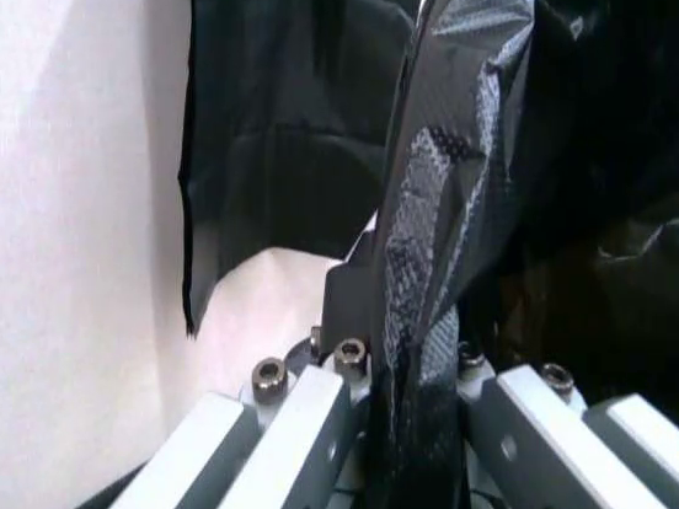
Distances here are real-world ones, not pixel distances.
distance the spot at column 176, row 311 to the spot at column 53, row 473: 0.15 meters
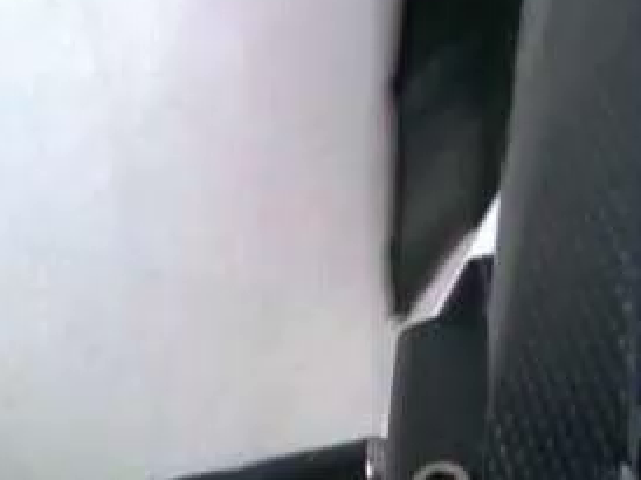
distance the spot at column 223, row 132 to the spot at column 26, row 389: 0.18 meters
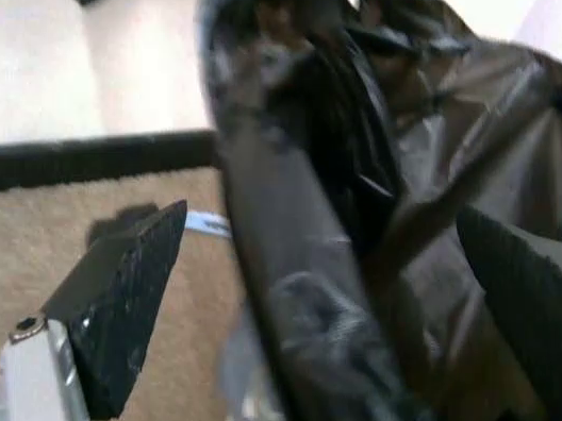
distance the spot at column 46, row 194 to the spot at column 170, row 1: 0.23 meters
